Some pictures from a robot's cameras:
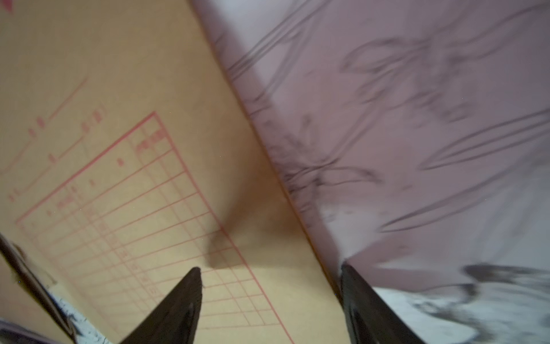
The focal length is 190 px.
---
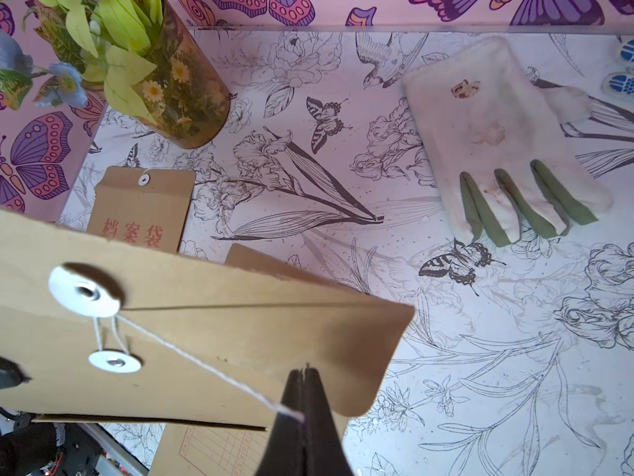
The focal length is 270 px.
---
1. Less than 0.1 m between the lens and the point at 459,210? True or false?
False
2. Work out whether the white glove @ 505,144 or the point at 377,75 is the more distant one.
The point at 377,75
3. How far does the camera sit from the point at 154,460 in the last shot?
0.385 m
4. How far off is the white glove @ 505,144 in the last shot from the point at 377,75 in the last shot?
0.200 m
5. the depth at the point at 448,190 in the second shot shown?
0.346 m
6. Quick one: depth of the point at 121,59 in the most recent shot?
0.236 m
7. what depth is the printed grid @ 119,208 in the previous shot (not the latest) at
0.108 m
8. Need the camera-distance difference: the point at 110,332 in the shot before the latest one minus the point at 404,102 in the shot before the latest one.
0.120 m
